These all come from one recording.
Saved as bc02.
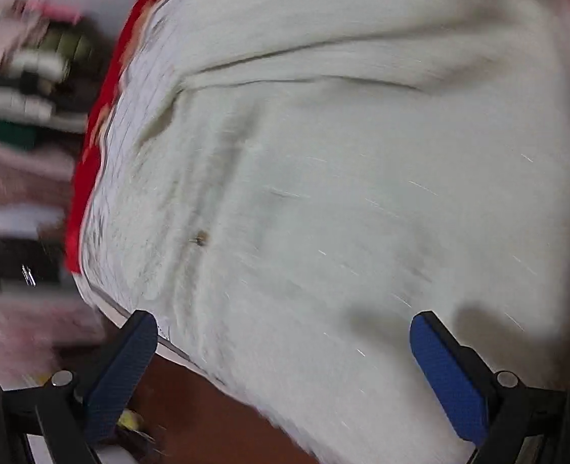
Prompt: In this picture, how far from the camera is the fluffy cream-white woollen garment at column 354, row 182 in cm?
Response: 18.0 cm

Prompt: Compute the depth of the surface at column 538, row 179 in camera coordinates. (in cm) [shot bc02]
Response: 11.3 cm

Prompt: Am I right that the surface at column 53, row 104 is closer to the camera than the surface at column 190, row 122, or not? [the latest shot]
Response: no

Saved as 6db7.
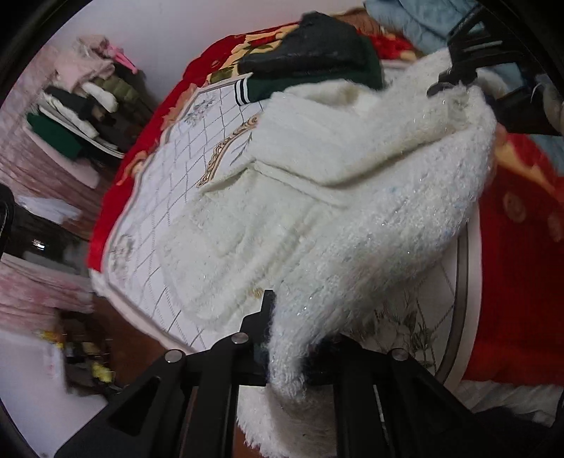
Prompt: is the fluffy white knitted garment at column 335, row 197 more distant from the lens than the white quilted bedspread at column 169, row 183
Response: no

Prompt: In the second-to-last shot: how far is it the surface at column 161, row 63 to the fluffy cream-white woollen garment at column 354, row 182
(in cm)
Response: 47.8 cm

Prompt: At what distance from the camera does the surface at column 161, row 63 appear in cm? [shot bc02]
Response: 46.7 cm

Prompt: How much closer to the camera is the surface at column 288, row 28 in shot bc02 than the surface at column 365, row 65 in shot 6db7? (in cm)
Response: 8.1 cm

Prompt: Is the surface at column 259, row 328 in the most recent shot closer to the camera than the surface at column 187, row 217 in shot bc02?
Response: yes

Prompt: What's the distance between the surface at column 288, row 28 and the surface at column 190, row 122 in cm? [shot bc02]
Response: 16.2 cm

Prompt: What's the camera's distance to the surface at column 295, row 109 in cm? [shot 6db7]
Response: 30.8 cm

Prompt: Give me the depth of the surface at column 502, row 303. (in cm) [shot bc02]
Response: 11.8 cm

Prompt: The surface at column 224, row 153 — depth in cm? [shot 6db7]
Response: 45.3 cm

